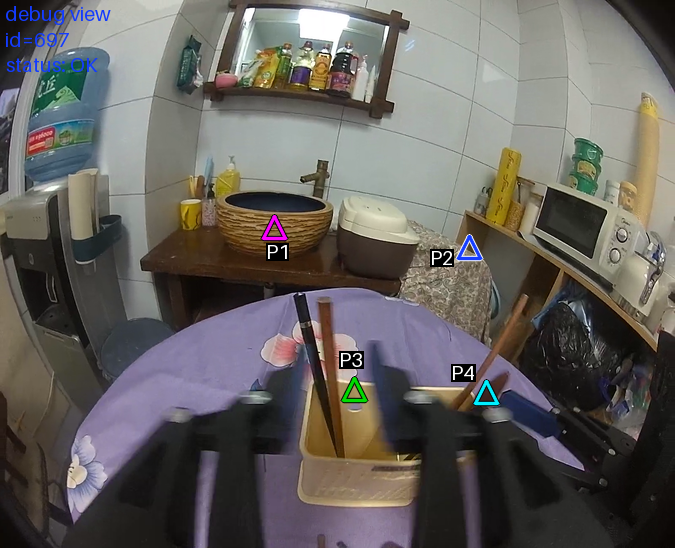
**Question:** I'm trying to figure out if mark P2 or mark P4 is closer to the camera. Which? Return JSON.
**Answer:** {"value": "mark P4"}

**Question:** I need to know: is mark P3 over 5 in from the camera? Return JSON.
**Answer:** {"value": true}

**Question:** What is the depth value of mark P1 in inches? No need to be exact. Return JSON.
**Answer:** {"value_in": 26}

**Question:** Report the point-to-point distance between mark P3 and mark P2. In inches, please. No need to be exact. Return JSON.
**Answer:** {"value_in": 51}

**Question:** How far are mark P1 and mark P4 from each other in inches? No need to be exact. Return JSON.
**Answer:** {"value_in": 24}

